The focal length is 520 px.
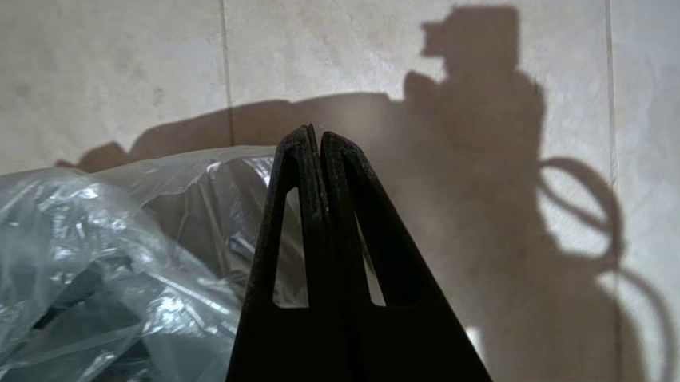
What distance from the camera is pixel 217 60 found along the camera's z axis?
433 mm

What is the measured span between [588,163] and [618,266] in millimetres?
74

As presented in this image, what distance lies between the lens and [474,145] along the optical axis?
39.3cm

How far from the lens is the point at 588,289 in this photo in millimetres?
386

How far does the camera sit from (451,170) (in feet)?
1.310

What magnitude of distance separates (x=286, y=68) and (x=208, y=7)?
90mm

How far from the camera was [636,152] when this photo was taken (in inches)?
14.52

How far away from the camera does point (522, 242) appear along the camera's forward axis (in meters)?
0.394

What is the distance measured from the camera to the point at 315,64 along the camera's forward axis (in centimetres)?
41.5

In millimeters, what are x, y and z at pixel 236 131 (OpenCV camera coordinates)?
(-91, -52, 436)

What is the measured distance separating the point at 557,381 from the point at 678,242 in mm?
128

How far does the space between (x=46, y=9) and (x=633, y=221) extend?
529 mm

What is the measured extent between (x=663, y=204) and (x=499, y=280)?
118 mm

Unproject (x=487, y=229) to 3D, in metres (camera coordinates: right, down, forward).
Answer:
(0.106, 0.028, 0.399)

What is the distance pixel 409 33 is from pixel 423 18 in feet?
0.049

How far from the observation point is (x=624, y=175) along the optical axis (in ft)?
1.219

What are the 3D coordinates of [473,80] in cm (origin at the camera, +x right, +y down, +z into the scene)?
(9.6, -8.2, 38.8)

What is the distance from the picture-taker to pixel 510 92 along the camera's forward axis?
38.3cm
